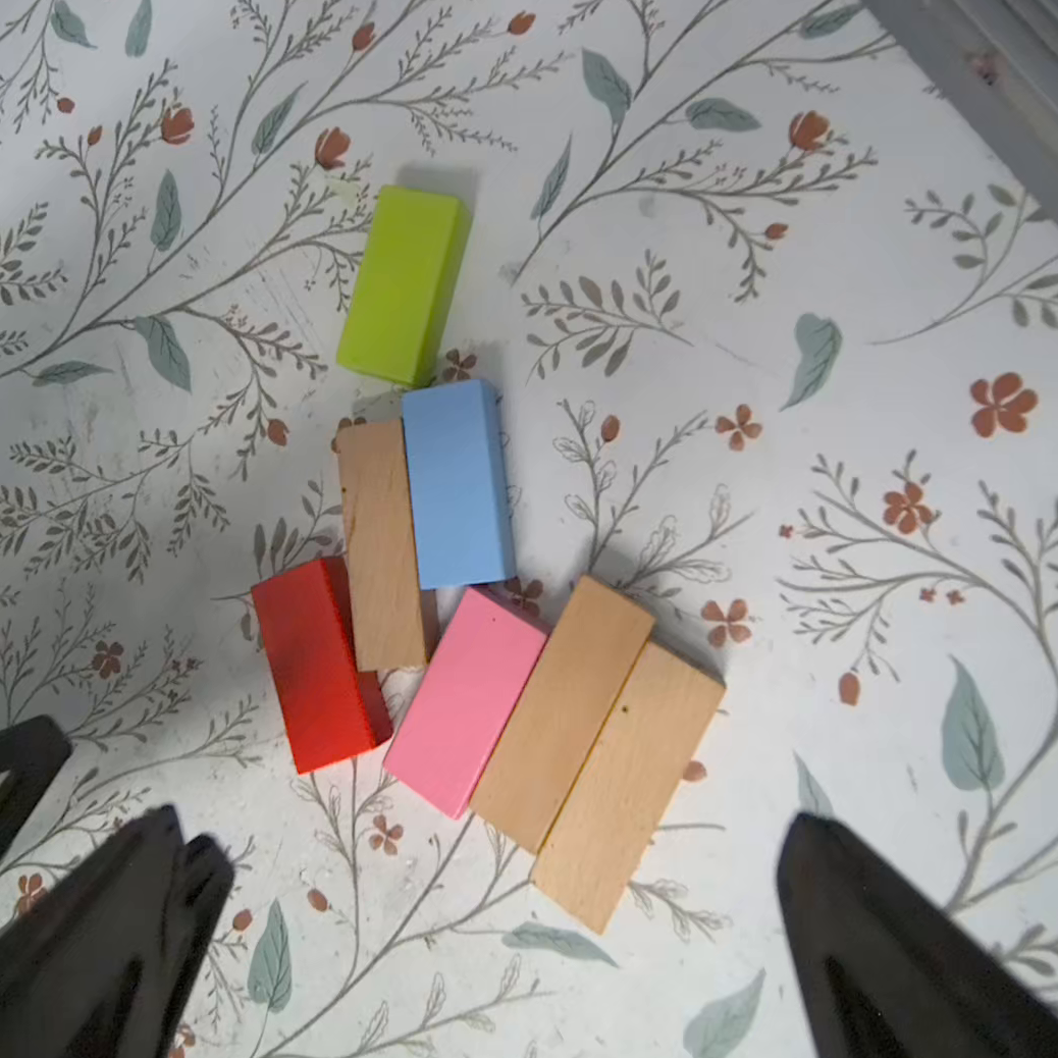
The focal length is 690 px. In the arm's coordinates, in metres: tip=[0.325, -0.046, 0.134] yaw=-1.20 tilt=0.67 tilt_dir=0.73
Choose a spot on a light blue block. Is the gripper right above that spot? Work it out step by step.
Light blue block: at (455, 458)
Going straight down, the gripper lands at: (596, 712)
Error right in the image: about -0.043 m
Error up in the image: about 0.071 m
Image right, in the arm's axes = (cos(yaw), sin(yaw)) = (cos(-1.20), sin(-1.20)) = (0.362, -0.932)
Image up, in the arm's axes = (-sin(yaw), cos(yaw)) = (0.932, 0.362)
Move = error right * image right + error up * image up = -0.043 * (0.362, -0.932) + 0.071 * (0.932, 0.362) = (0.051, 0.066) m
Goal = tip + move = (0.325, -0.046) + (0.051, 0.066) = (0.376, 0.020) m
Distance to move = sqrt(0.051^2 + 0.066^2) = 0.083 m
Lined up (within 0.02 m)? 0.083 >= 0.02, so no
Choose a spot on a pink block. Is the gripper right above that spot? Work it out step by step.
Pink block: at (489, 648)
Going straight down, the gripper lands at: (596, 712)
Error right in the image: about -0.032 m
Error up in the image: about 0.016 m
Image right, in the arm's axes = (cos(yaw), sin(yaw)) = (cos(-1.20), sin(-1.20)) = (0.362, -0.932)
Image up, in the arm's axes = (-sin(yaw), cos(yaw)) = (0.932, 0.362)
Move = error right * image right + error up * image up = -0.032 * (0.362, -0.932) + 0.016 * (0.932, 0.362) = (0.003, 0.036) m
Goal = tip + move = (0.325, -0.046) + (0.003, 0.036) = (0.328, -0.010) m
Distance to move = sqrt(0.003^2 + 0.036^2) = 0.036 m
Lined up (within 0.02 m)? 0.036 >= 0.02, so no
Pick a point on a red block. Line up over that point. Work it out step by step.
Red block: at (332, 699)
Going straight down, the gripper lands at: (596, 712)
Error right in the image: about -0.085 m
Error up in the image: about -0.001 m
Image right, in the arm's axes = (cos(yaw), sin(yaw)) = (cos(-1.20), sin(-1.20)) = (0.362, -0.932)
Image up, in the arm's axes = (-sin(yaw), cos(yaw)) = (0.932, 0.362)
Move = error right * image right + error up * image up = -0.085 * (0.362, -0.932) + (-0.001) * (0.932, 0.362) = (-0.032, 0.079) m
Goal = tip + move = (0.325, -0.046) + (-0.032, 0.079) = (0.293, 0.033) m
Distance to move = sqrt((-0.032)^2 + 0.079^2) = 0.085 m
Lined up already (within 0.02 m)? 0.085 >= 0.02, so no
